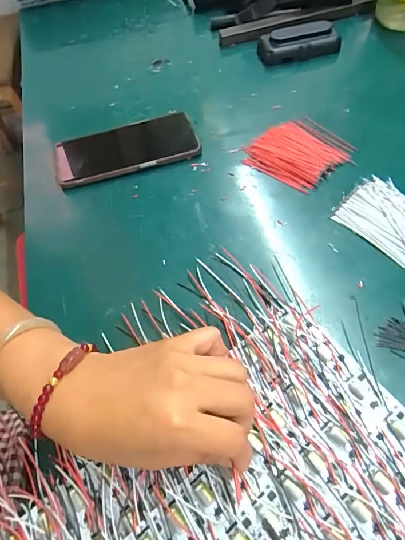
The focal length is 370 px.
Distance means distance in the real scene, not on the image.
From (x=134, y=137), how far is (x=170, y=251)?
17.4 centimetres

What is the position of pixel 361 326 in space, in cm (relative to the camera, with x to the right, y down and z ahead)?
(13.2, 4.7, 30.8)

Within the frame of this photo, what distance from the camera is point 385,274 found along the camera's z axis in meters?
0.329

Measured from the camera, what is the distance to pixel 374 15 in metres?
0.534

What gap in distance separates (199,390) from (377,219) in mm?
244

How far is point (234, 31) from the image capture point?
528mm

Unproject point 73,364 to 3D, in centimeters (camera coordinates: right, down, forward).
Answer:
(-8.1, 5.9, 23.1)

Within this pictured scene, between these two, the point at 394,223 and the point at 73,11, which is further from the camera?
the point at 73,11

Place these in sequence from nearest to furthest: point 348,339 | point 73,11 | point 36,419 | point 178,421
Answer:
point 178,421 < point 36,419 < point 348,339 < point 73,11

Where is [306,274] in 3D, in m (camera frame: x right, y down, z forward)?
(0.094, 0.004, 0.335)

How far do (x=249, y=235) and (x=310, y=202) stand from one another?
7.6 cm

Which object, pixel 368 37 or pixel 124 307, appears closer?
pixel 124 307

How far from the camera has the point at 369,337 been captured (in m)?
0.301

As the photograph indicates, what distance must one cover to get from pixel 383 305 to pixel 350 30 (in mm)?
436

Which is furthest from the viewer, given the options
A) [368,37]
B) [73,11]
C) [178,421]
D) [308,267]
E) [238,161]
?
[73,11]

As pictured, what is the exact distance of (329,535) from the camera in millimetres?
222

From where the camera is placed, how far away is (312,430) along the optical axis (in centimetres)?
25.8

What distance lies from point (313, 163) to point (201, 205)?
126mm

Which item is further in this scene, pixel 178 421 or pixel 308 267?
pixel 308 267

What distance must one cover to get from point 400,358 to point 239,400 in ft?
0.482

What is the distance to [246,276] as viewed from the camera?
1.109 feet

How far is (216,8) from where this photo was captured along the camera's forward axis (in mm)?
571

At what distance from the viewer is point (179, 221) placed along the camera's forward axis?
378 millimetres
